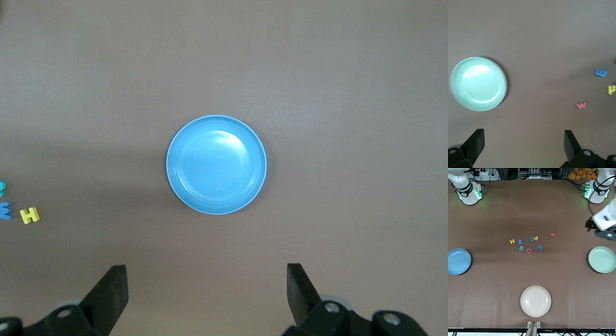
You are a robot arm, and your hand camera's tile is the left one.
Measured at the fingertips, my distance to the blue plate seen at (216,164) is 39.2 cm.
